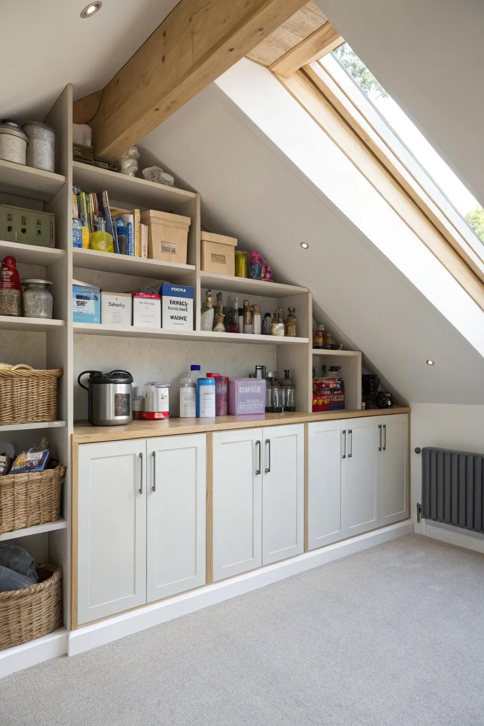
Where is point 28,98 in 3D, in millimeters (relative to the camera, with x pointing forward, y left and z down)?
(2213, 999, -1238)

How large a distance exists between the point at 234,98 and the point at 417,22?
91cm

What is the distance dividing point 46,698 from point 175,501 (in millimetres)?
951

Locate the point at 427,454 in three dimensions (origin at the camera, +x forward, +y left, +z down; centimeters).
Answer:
(357, -140, 69)

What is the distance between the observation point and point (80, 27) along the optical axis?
5.67 feet

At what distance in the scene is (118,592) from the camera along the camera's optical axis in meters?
2.27

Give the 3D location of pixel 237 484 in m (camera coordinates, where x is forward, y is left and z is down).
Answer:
(2.72, 0.03, 0.70)

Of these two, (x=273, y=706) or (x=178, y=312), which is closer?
(x=273, y=706)

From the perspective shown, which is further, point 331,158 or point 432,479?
point 432,479

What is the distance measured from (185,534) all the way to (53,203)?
1885 millimetres

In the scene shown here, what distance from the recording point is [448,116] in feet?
5.56

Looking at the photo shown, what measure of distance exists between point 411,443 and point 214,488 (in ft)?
6.32

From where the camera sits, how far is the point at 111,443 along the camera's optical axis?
225cm

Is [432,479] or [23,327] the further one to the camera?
[432,479]

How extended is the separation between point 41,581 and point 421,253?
2.61 m

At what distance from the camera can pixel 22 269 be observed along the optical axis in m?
2.51

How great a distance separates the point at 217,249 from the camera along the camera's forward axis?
2910mm

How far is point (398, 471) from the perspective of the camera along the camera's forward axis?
3713 millimetres

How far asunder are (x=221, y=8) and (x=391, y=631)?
278 centimetres

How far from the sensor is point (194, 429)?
8.26ft

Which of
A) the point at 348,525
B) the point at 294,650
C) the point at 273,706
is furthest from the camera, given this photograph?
the point at 348,525

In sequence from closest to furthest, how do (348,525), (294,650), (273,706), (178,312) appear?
(273,706) → (294,650) → (178,312) → (348,525)

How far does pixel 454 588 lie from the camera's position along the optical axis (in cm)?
278
